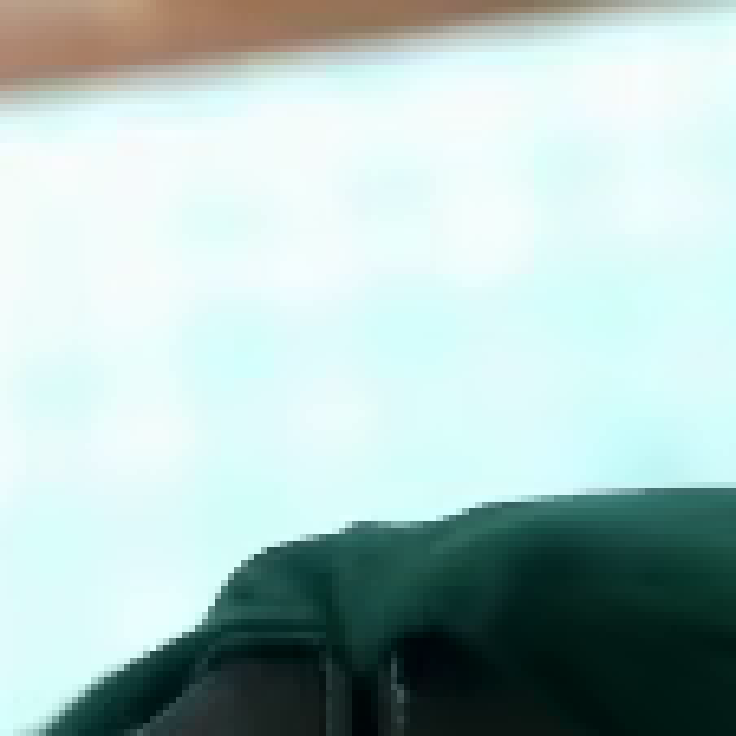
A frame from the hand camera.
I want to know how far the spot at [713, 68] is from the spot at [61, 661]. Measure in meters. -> 0.380 m
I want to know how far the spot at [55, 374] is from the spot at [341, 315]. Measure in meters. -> 0.123 m
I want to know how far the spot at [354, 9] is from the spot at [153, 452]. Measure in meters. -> 0.241 m
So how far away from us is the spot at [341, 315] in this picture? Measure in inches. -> 25.8 in
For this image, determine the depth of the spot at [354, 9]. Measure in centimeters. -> 73.6 cm
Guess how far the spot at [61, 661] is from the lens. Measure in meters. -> 0.592 m
